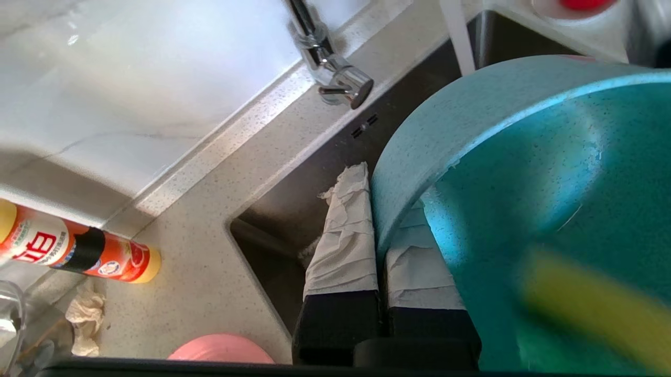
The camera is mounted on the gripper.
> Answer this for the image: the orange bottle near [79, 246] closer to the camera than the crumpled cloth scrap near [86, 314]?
yes
